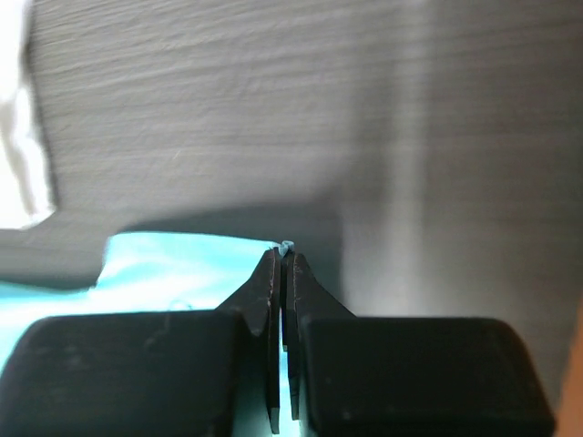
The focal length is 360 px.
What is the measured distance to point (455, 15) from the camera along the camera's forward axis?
0.472 ft

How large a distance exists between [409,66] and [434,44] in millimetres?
13

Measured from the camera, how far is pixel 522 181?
0.499ft

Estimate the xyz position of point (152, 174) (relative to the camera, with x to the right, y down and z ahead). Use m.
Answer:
(-0.086, -0.027, 0.217)

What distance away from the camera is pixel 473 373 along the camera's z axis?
3.1cm

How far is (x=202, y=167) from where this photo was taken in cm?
20.4

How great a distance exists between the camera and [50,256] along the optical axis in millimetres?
271

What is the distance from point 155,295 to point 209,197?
0.072 metres

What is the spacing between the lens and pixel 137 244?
0.727 ft

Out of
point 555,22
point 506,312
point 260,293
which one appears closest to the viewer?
point 260,293

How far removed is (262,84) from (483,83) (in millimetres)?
100

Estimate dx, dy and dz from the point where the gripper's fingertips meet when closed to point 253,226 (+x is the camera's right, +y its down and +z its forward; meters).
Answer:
(-0.019, -0.013, 0.054)

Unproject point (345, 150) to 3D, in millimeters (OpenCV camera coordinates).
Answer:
(26, -33, 174)

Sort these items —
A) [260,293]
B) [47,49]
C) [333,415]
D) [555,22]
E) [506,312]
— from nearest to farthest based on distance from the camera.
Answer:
[333,415]
[260,293]
[555,22]
[506,312]
[47,49]

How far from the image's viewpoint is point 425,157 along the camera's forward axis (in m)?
0.162

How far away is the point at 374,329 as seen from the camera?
0.033m

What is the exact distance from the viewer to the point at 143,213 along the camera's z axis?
0.747ft

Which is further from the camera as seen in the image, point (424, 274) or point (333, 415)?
point (424, 274)

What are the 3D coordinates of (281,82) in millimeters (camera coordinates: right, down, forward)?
(-5, -67, 175)

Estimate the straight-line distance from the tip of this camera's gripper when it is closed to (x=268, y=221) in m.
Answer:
0.053

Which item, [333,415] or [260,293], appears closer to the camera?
[333,415]

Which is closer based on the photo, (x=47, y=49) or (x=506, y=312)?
(x=506, y=312)

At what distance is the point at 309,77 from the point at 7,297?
0.931 ft

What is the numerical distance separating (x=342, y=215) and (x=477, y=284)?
7.3 centimetres

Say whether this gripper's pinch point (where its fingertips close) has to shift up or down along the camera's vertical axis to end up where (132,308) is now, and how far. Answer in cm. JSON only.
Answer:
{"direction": "down", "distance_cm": 4.1}

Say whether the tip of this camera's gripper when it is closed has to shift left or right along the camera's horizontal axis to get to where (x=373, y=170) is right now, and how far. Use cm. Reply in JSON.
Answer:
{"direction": "right", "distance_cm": 4.2}

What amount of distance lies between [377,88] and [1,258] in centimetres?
32.3
